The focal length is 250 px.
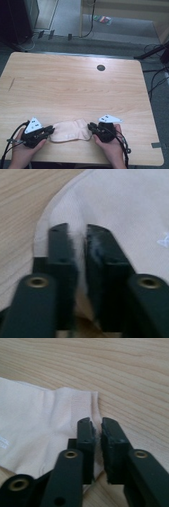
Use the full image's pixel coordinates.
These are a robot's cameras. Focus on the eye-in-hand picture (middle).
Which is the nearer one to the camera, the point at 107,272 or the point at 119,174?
the point at 107,272

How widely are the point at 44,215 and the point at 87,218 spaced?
1.03 inches

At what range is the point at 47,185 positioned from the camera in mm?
155

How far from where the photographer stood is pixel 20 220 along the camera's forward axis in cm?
13.6

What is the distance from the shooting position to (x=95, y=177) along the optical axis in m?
0.16

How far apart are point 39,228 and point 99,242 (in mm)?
52

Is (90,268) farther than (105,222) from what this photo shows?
No

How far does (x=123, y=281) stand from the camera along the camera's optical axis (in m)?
0.08

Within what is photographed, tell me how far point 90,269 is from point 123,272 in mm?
16

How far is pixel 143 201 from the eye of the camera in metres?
0.16

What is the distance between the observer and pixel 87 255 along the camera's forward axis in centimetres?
9.7

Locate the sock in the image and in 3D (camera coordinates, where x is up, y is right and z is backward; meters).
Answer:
(152, 202), at (0.032, 0.042, -0.159)

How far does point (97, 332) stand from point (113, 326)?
0.03 meters

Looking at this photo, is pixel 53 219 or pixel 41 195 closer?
pixel 53 219

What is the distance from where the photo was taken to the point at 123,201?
5.89 inches

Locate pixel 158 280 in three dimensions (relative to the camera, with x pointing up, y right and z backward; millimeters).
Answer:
(-8, 22, -77)

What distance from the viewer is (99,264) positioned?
83 millimetres

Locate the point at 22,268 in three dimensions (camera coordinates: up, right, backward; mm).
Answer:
(-8, -32, -122)
